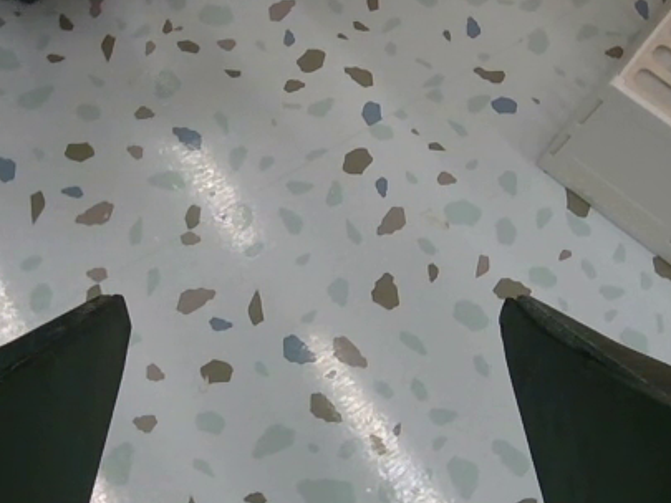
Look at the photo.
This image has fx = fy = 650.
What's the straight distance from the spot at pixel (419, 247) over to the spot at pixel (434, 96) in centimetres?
9.6 centimeters
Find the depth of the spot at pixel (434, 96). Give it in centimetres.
39.1 centimeters
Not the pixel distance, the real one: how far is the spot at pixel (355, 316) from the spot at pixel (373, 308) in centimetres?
1.1 centimeters
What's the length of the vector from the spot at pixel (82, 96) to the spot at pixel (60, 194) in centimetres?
6.1 centimeters
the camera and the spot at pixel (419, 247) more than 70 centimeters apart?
no
